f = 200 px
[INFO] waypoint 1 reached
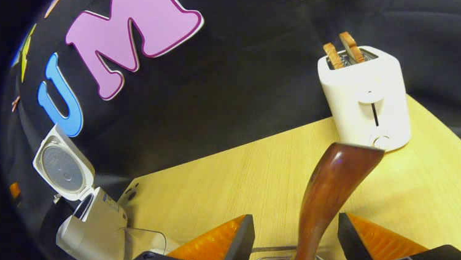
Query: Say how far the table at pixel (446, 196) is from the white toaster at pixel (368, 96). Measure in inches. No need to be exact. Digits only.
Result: 7
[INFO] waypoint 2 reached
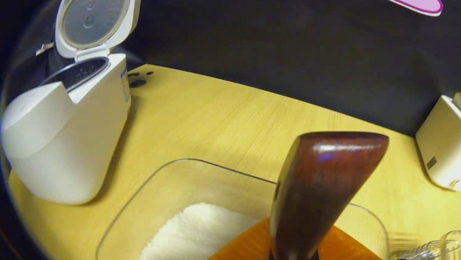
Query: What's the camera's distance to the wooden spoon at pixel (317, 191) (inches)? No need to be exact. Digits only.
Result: 2
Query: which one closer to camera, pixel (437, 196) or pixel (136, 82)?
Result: pixel (437, 196)
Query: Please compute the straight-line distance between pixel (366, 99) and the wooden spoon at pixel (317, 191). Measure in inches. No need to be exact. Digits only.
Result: 17
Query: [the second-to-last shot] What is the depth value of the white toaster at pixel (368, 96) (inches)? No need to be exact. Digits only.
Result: 8
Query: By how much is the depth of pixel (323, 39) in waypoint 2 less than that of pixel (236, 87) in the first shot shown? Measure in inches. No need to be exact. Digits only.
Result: 4
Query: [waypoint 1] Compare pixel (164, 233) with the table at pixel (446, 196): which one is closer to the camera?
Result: table at pixel (446, 196)
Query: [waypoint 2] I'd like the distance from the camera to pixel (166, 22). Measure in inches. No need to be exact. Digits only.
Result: 16
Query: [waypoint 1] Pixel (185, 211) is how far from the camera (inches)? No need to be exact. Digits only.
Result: 17
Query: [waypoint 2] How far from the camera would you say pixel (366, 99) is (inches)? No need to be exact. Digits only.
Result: 14
